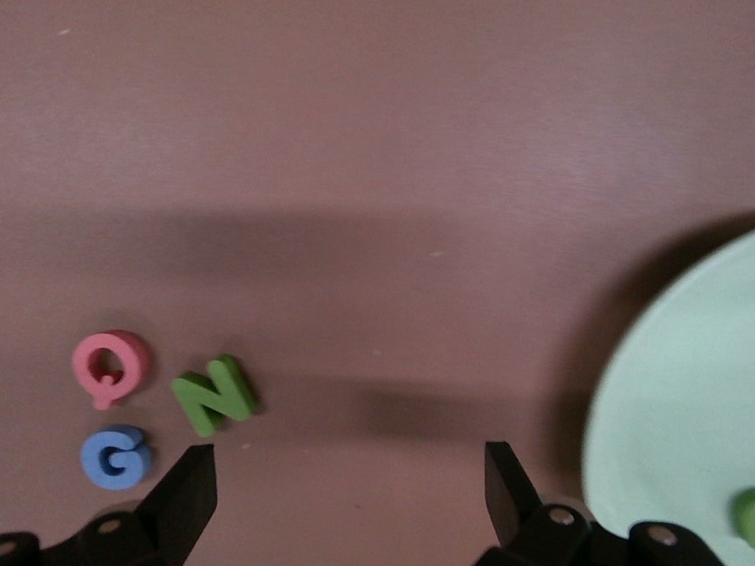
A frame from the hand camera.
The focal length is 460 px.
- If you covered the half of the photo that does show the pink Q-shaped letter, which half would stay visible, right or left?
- Right.
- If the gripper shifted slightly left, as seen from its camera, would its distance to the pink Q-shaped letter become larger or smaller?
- Smaller.
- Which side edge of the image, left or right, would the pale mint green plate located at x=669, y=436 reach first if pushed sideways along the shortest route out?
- Right.
